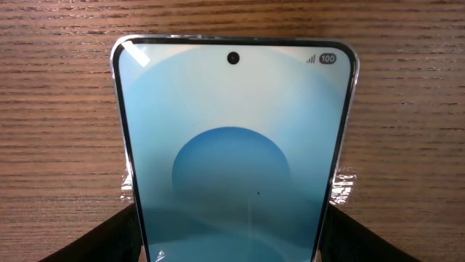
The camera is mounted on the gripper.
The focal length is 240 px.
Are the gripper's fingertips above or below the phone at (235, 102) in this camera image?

below

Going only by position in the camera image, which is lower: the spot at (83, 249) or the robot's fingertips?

the spot at (83, 249)

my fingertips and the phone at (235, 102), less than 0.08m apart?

yep

